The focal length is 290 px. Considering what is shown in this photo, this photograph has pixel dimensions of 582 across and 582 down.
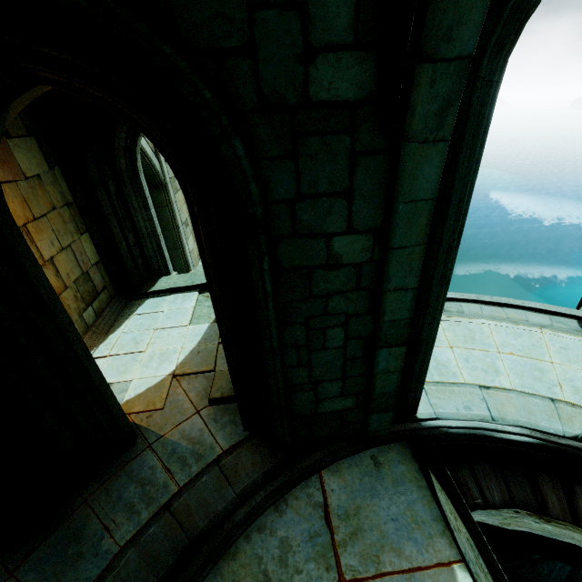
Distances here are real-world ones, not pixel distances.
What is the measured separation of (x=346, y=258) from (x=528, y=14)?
2.24m

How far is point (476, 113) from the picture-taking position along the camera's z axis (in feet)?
7.93

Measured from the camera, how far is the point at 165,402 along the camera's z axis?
5.20 meters

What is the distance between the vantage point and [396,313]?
3.11m

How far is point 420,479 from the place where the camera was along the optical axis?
3.93 meters

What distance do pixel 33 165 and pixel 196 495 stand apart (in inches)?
264

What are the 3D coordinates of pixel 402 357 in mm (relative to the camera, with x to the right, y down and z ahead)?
(1330, 798, 3475)

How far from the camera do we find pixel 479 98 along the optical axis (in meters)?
2.37

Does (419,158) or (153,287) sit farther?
(153,287)

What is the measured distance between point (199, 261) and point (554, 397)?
47.0 ft

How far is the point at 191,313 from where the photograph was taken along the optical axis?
752 centimetres

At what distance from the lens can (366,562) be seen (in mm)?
3256

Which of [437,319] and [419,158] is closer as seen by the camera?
[419,158]

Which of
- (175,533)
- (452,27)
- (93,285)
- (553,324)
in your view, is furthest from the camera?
(93,285)

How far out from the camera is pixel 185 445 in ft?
14.8

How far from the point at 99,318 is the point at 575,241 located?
3092 inches

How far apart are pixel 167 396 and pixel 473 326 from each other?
6480 mm

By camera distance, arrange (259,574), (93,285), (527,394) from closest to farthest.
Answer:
(259,574)
(527,394)
(93,285)

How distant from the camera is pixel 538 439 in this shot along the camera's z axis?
420cm

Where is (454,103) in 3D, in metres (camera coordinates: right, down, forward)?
(1.16, -1.33, 2.06)

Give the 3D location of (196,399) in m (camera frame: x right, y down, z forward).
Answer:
(-1.69, 1.95, 5.22)

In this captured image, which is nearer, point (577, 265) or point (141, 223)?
point (141, 223)

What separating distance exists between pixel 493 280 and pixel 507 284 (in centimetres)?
214
